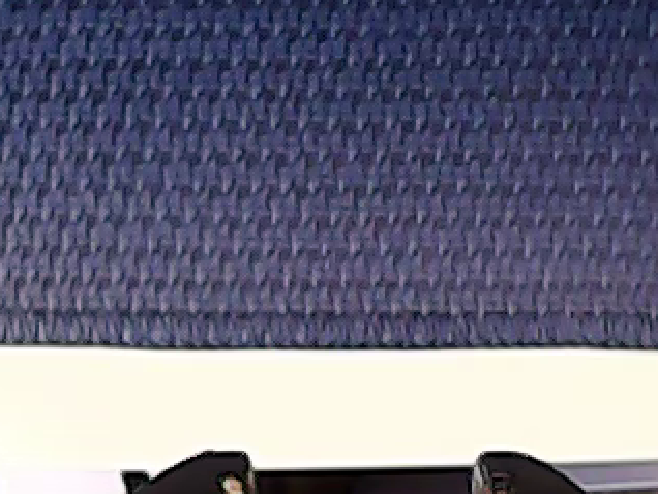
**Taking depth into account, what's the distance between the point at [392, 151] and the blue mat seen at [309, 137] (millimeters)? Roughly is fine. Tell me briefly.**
I'd say 17 mm.

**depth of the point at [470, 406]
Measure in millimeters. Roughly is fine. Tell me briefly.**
About 279 mm from the camera.

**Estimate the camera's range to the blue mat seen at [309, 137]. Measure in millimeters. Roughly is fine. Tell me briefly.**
I'd say 268 mm.

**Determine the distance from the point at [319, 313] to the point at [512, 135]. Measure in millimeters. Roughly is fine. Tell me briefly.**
approx 52 mm

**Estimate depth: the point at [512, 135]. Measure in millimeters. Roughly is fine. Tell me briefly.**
About 266 mm from the camera.

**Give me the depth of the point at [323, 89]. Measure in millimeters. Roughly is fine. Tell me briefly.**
That's 267 mm.

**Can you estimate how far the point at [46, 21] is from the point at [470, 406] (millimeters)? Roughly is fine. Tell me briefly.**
Around 116 mm.

